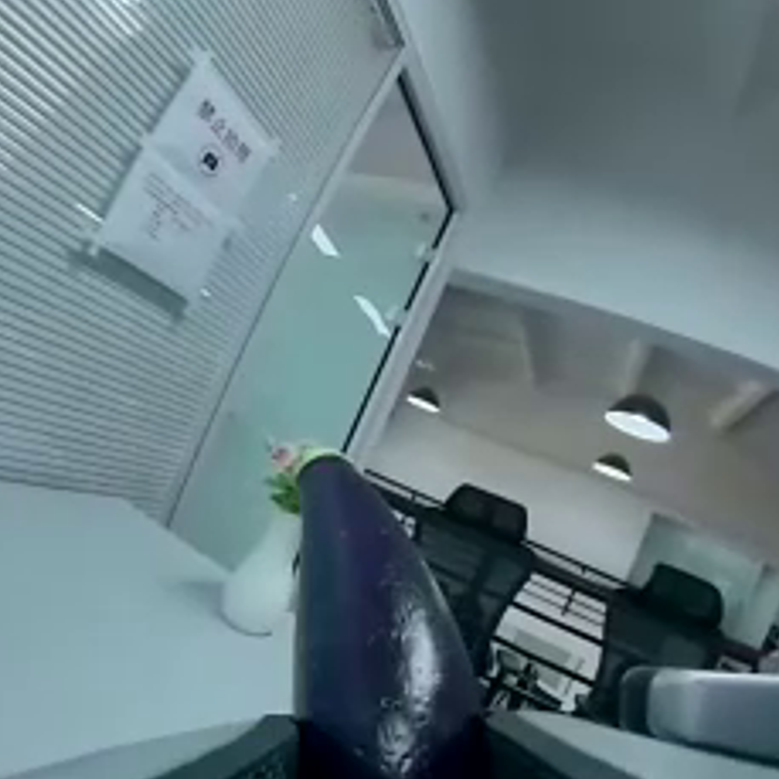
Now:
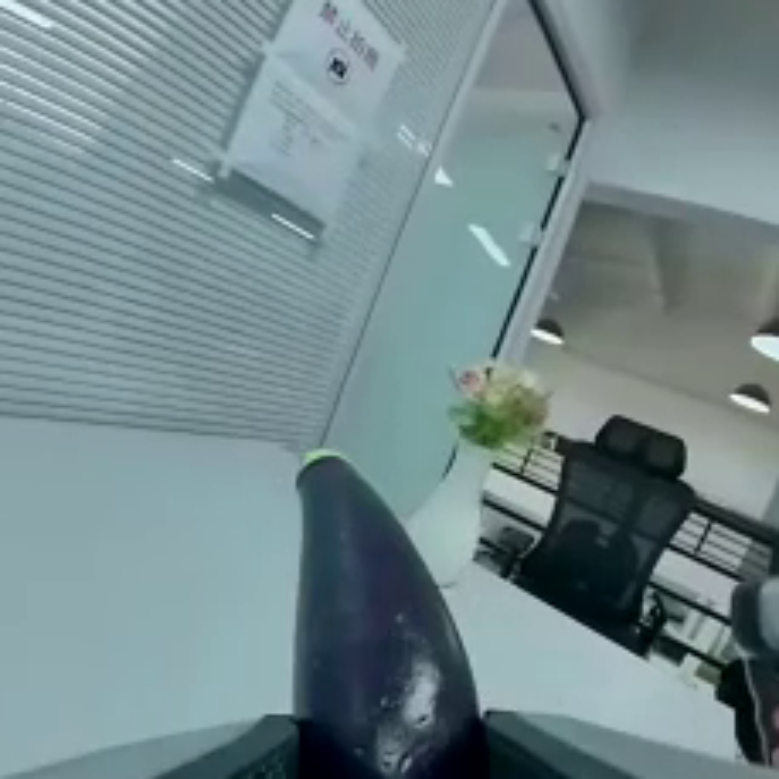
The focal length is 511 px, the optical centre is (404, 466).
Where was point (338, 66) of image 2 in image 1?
[210, 159]
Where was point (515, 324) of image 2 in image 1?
[377, 397]
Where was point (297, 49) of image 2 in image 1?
[173, 143]
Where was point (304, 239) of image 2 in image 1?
[168, 313]
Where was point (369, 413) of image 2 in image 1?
[222, 475]
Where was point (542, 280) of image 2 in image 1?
[404, 358]
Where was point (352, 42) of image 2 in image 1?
[225, 139]
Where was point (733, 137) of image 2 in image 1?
[588, 233]
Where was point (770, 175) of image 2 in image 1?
[619, 268]
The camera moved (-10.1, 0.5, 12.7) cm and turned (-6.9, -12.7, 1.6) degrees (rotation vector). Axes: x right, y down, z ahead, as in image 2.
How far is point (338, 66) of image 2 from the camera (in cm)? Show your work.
Match in image 1: (210, 159)
Lens distortion: too large to triangulate
Depth by eye ≈ 93.5 cm
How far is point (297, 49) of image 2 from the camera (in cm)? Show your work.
Match in image 1: (173, 143)
Lens distortion: too large to triangulate
Depth by eye ≈ 84.6 cm
